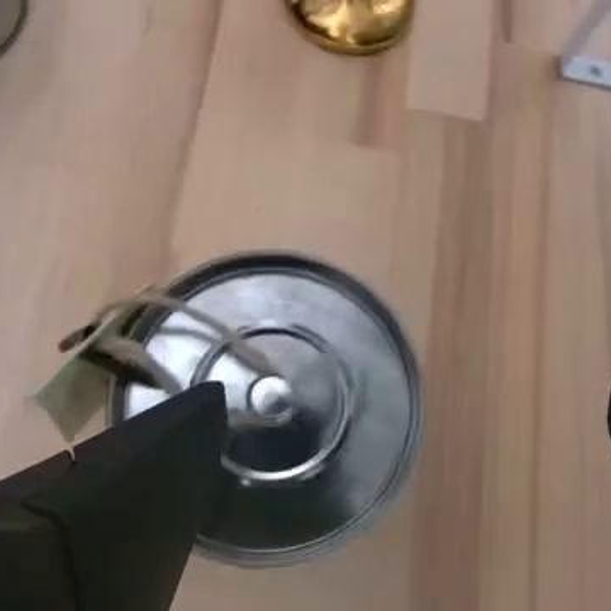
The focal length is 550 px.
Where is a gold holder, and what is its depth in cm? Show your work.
Pixel: (370, 31)
Opposite edges: (301, 27), (408, 27)
Apparent size = 408 − 301 = 107 px
Actual size ≈ 5.3 cm
Depth = focal length × actual size / apparent size = 550 × 5.3 / 107 = 27.2 cm
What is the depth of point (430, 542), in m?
0.218
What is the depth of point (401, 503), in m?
0.220
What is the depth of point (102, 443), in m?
0.075
